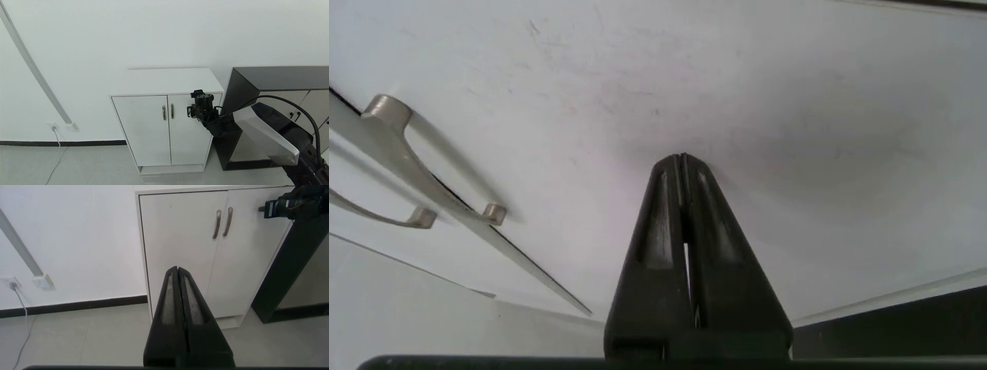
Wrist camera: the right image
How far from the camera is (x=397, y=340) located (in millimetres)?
710
